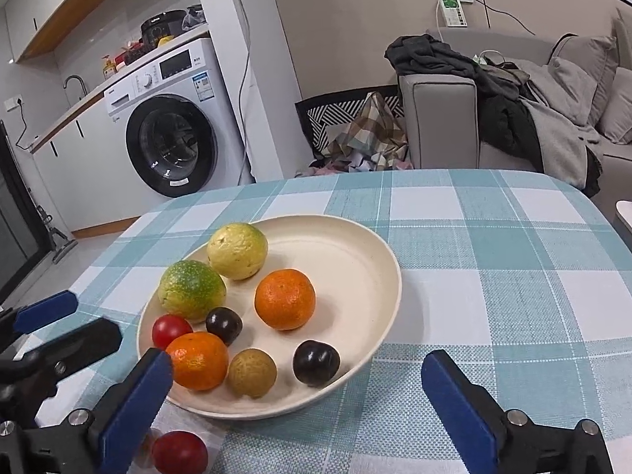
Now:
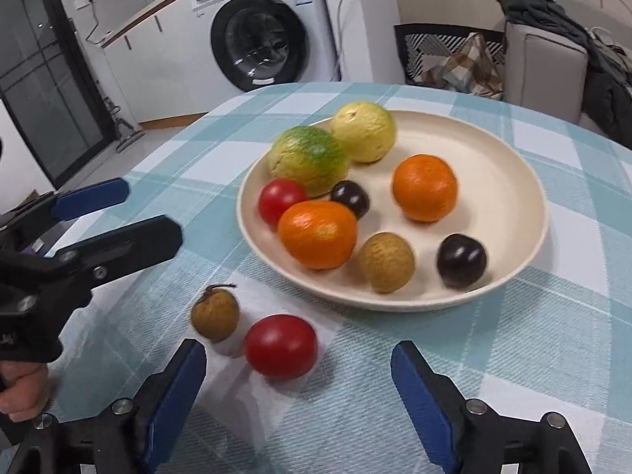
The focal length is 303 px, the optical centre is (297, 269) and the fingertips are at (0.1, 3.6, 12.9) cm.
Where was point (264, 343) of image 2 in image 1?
[164, 454]
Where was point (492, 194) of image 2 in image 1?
[359, 282]
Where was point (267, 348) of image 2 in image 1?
[168, 458]
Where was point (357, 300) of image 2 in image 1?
[226, 416]
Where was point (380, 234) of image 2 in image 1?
[245, 352]
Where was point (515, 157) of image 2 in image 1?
[378, 242]
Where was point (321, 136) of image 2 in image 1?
[196, 270]
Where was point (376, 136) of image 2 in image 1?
[244, 257]
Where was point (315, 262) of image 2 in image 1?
[194, 387]
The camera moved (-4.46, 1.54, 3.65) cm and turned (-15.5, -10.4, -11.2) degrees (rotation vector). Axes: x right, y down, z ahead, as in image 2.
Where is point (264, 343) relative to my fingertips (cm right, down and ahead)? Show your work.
In image 1: (164, 454)
Lens distortion: too large to triangulate
Estimated depth ≈ 11.9 cm
Right of the camera = (x - centre x) * depth / focal length = (264 - 297) * 11.9 / 303 = -1.3 cm
Down from the camera = (y - centre y) * depth / focal length = (343 - 269) * 11.9 / 303 = 2.9 cm
Offset = (right, down, depth) - fingertips = (-1.3, 2.9, 11.9) - (0.1, 3.6, 12.9) = (-1.4, -0.7, -1.0) cm
Is that point where the fingertips would close? yes
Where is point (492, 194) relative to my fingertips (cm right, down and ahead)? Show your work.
In image 1: (359, 282)
Lens distortion: too large to triangulate
Estimated depth ≈ 16.7 cm
Right of the camera ≈ 13.1 cm
Down from the camera ≈ -5.0 cm
Offset = (right, down, depth) - fingertips = (13.1, -5.0, 16.7) - (0.1, 3.6, 12.9) = (13.0, -8.6, 3.8) cm
Is that point where the fingertips would close? no
